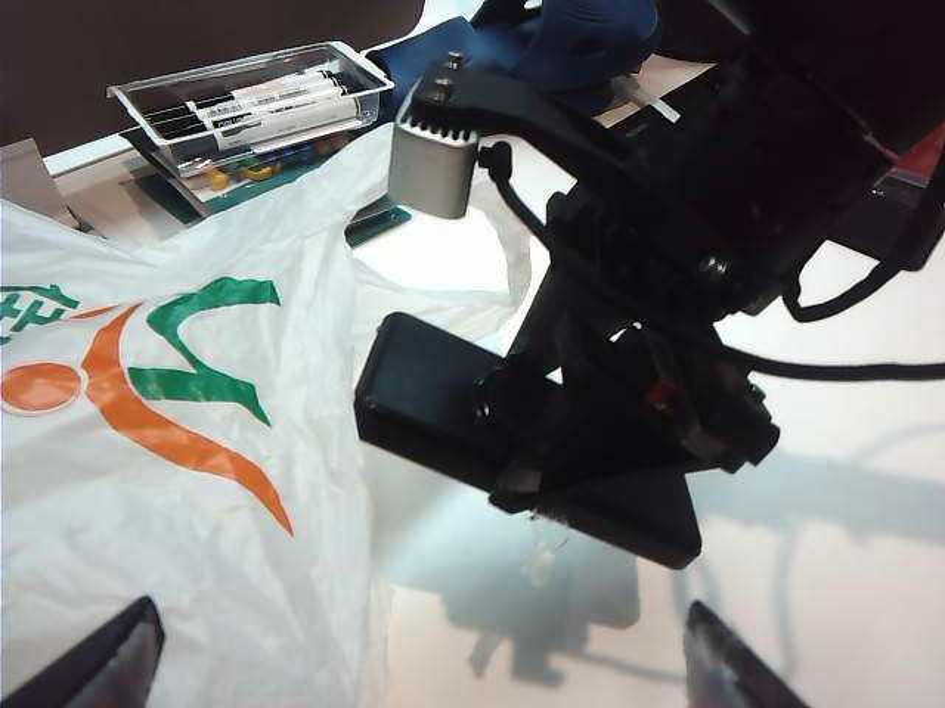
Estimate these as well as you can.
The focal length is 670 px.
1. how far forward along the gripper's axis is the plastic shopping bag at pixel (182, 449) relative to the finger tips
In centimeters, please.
The plastic shopping bag at pixel (182, 449) is 6.9 centimeters ahead.
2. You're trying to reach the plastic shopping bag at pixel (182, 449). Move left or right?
For the plastic shopping bag at pixel (182, 449), it's left.
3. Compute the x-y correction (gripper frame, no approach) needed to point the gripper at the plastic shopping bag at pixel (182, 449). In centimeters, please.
The in-plane displacement from the gripper axis to the plastic shopping bag at pixel (182, 449) amounts to 6.6 centimeters left and 2.2 centimeters down.
